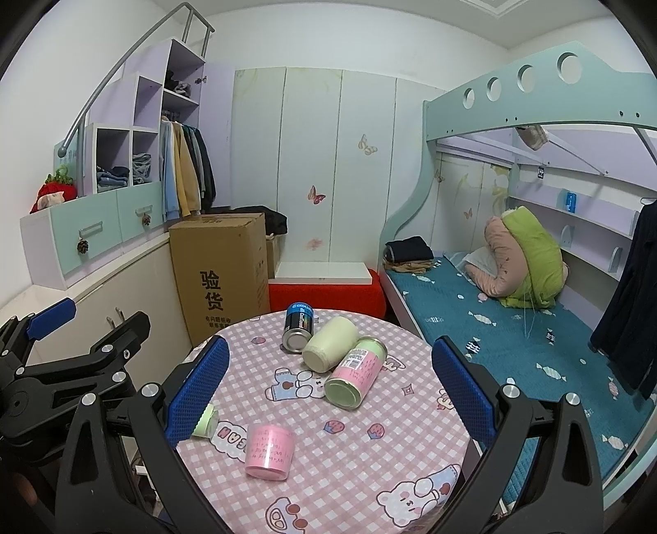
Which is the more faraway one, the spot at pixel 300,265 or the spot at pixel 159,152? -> The farther one is the spot at pixel 300,265.
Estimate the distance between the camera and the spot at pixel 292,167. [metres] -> 1.66 m, roughly.
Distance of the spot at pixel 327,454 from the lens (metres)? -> It's 0.29 m away.
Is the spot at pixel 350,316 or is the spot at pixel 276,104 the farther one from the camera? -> Looks like the spot at pixel 276,104.
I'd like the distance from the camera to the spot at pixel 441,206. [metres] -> Maybe 1.78 m.
